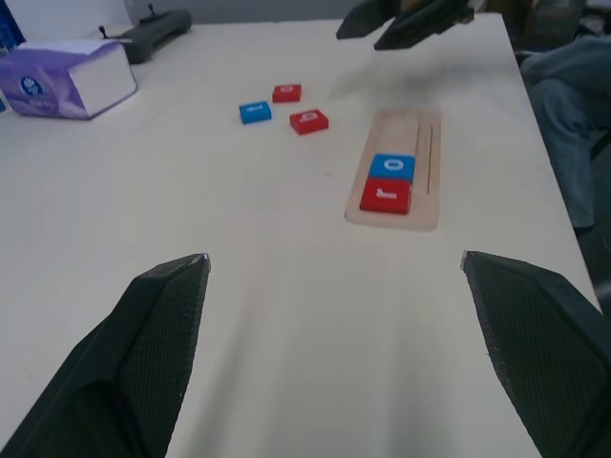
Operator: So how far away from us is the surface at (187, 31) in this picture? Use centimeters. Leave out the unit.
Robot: 82.4
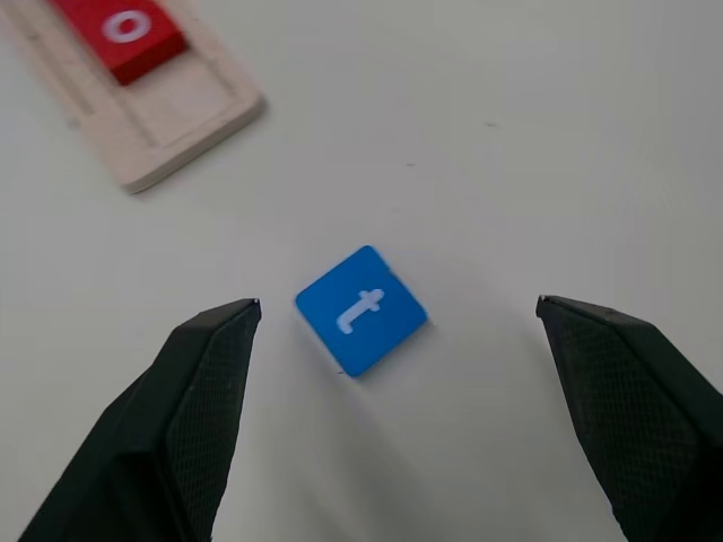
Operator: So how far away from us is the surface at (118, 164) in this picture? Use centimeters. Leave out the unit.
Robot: 15.5
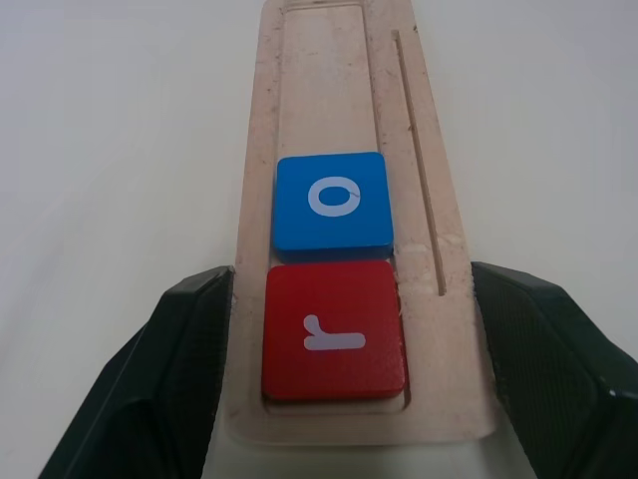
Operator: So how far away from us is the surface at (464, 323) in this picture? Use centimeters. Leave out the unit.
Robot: 9.3
